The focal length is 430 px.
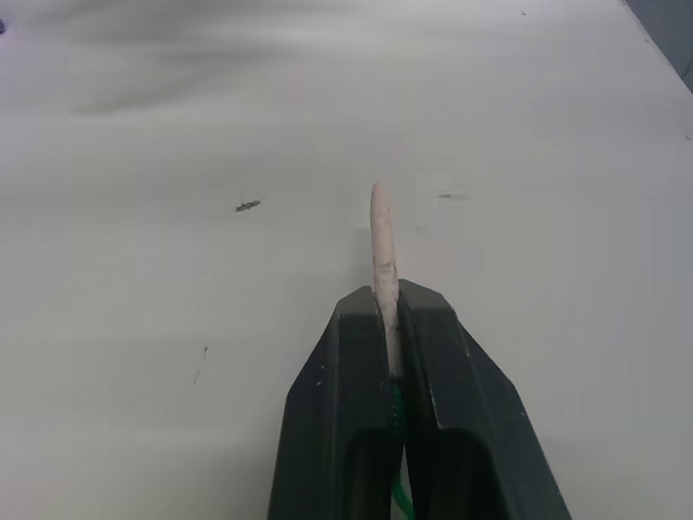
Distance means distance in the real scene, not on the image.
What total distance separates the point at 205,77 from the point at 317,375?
0.146 m

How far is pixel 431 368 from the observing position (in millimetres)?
64

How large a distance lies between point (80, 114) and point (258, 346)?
120 mm

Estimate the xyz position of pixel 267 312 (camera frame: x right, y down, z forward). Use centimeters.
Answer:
(-2.0, 1.4, 10.9)

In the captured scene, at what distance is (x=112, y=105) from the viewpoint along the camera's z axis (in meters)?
0.159

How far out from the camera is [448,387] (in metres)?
0.062

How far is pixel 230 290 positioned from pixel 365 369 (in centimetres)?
6.0

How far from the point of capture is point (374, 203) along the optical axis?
4.86 inches

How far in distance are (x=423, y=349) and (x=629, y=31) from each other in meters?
0.205

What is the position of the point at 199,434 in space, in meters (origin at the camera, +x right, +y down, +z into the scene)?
(-0.032, 0.038, 0.092)

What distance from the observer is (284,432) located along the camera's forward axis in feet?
0.201

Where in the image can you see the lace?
(378,243)

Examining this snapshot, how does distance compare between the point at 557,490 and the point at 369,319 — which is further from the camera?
the point at 369,319

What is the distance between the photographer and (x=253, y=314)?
0.357ft

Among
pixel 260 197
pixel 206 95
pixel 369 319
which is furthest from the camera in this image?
pixel 206 95

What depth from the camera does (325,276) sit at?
114 mm

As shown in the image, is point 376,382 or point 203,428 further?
point 203,428

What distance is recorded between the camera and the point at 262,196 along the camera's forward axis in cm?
13.3
